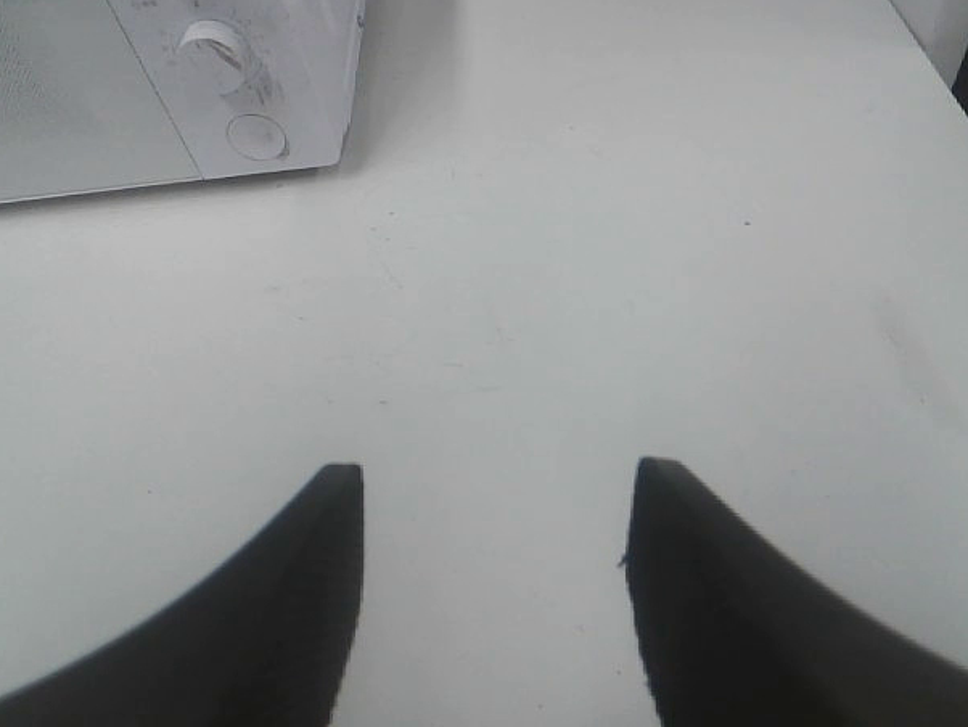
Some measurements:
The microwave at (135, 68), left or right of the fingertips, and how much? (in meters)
0.199 m to the left.
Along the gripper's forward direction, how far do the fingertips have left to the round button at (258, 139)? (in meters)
About 0.416 m.
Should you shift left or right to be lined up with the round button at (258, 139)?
Left.
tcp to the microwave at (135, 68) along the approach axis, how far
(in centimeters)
About 39.0 cm.
